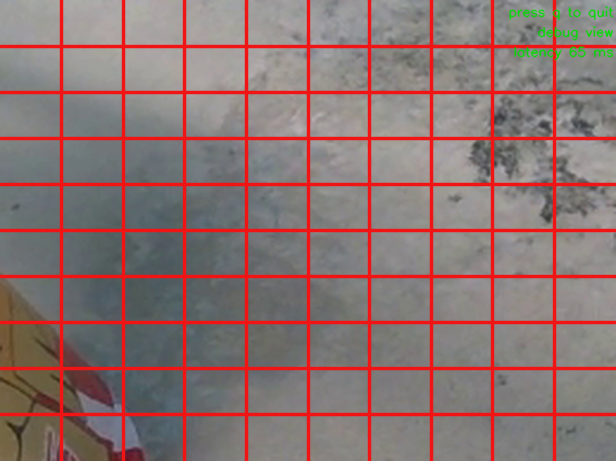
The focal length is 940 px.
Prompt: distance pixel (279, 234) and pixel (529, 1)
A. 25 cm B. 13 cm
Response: B

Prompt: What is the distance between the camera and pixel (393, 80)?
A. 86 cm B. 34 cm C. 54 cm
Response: B

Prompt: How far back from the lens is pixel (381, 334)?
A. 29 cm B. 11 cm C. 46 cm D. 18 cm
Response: A

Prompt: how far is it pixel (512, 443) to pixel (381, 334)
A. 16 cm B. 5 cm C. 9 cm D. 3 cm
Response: B

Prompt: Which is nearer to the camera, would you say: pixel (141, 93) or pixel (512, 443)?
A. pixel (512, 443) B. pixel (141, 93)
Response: A

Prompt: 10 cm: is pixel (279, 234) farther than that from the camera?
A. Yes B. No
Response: A

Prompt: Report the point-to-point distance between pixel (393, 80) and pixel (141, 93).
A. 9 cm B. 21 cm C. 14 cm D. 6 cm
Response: A

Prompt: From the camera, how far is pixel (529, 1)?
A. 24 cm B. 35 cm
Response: B

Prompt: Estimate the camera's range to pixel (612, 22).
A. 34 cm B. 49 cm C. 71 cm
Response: A

